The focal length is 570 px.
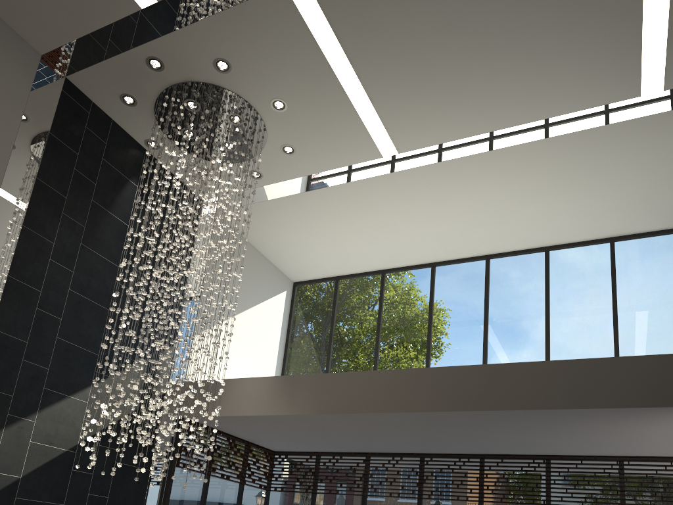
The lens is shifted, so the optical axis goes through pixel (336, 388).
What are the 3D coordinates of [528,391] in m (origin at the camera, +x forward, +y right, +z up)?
(5.58, 1.89, -0.03)

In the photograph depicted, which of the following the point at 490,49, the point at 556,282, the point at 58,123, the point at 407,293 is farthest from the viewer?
the point at 407,293

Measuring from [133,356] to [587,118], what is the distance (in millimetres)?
5749

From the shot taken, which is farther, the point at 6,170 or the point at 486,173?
the point at 486,173

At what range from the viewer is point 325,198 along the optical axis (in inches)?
307

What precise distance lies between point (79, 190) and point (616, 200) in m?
6.50

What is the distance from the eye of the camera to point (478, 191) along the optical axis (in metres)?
7.34

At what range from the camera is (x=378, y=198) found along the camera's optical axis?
769cm

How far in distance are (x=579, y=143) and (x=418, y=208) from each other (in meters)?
2.17

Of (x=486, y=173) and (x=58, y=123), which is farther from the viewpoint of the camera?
(x=486, y=173)

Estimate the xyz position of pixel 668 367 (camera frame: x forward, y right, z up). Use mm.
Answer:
(5095, 2981, 193)

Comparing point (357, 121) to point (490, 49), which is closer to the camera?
point (490, 49)

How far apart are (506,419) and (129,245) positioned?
4.30 m

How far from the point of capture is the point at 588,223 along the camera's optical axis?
775 centimetres

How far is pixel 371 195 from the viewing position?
25.1 ft

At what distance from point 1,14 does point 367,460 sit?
6.78 meters

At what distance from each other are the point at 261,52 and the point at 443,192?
9.57 ft

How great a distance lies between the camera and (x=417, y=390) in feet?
20.1

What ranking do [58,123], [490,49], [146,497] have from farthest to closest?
[146,497]
[58,123]
[490,49]

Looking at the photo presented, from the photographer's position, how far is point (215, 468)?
8.02 metres

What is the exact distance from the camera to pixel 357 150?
6.83 meters

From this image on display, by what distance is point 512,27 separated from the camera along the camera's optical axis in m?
5.08

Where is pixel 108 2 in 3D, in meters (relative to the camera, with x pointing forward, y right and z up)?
(5.25, -2.12, 3.58)
